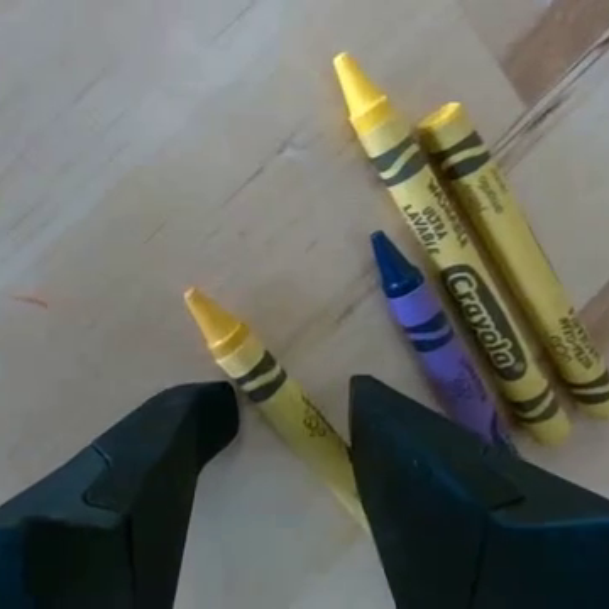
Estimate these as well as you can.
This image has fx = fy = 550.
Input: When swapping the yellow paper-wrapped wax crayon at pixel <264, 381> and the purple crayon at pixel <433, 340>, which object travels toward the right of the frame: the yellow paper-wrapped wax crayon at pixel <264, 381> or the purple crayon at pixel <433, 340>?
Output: the yellow paper-wrapped wax crayon
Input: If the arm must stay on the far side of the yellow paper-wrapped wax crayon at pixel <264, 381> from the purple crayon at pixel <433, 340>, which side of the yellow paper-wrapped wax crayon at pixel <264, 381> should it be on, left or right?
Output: left
